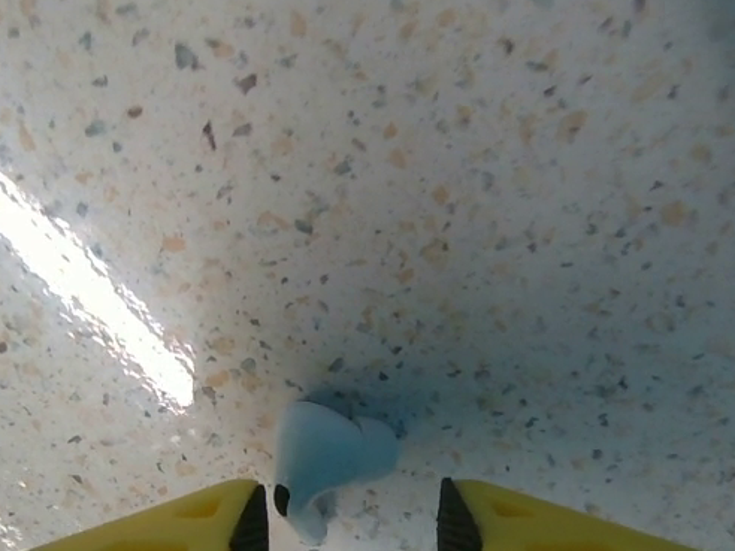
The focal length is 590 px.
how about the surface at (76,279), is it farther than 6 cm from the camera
Yes.
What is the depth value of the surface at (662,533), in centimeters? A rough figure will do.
12 cm.
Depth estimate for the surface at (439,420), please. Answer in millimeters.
111 mm.
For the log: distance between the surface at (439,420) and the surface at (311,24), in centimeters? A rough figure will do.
7 cm.
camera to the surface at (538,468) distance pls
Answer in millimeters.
116 mm.
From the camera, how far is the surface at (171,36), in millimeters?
88 mm.
